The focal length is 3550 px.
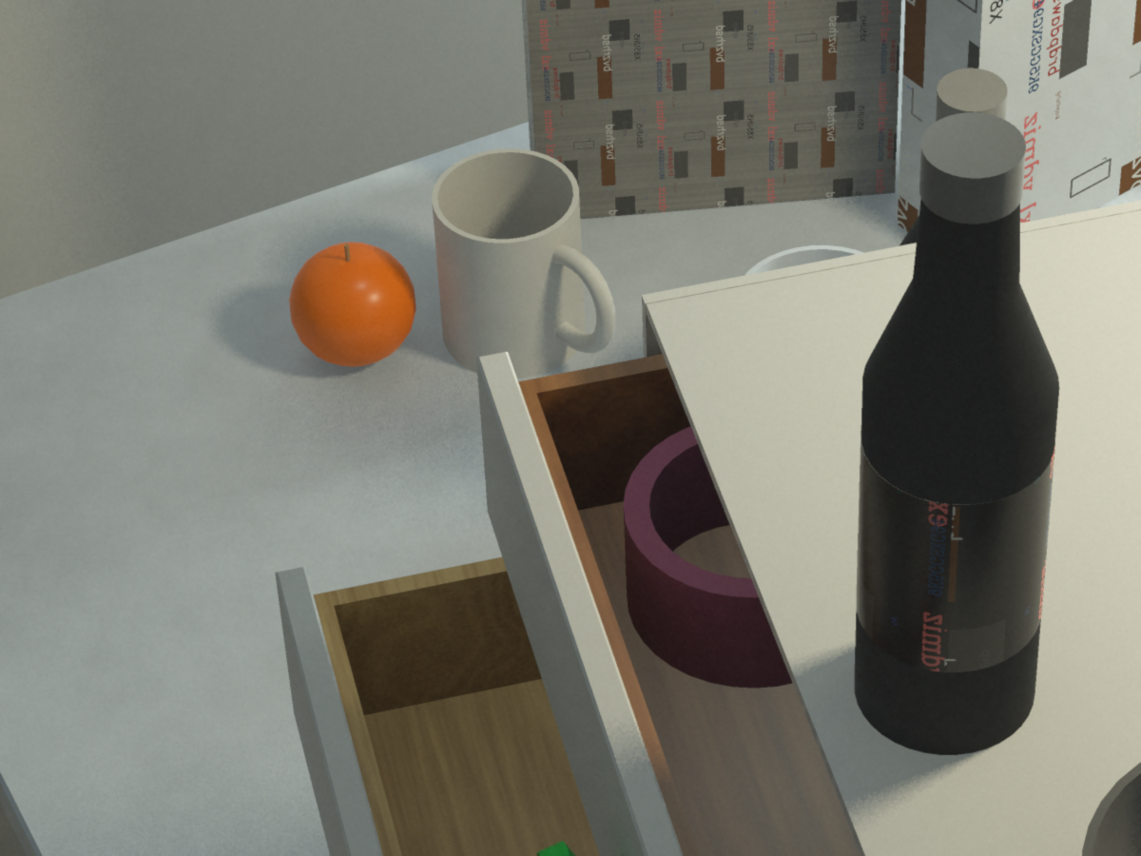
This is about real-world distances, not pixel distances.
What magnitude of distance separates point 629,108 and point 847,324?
58.9cm

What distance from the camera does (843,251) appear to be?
176.0cm

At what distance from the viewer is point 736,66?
1869mm

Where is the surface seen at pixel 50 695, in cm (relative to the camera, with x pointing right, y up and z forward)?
(-24.8, -12.7, 169.1)

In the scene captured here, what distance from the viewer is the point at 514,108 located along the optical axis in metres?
2.316

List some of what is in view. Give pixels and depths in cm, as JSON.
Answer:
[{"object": "bottle", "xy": [957, 463], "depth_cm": 106.8}]

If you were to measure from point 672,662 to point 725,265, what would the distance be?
61.8 centimetres

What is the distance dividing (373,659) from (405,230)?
1.860 feet

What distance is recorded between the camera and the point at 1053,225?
1.349 meters

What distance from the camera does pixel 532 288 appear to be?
1.802m

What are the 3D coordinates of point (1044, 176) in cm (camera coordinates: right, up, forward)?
(25.0, 13.3, 187.6)

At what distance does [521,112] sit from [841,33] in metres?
0.493

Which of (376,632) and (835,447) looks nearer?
(835,447)

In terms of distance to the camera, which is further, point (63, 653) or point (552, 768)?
point (63, 653)

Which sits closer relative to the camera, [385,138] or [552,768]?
[552,768]

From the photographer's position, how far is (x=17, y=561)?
175.8cm

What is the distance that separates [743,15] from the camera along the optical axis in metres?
1.847

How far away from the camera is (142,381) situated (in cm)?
185.0
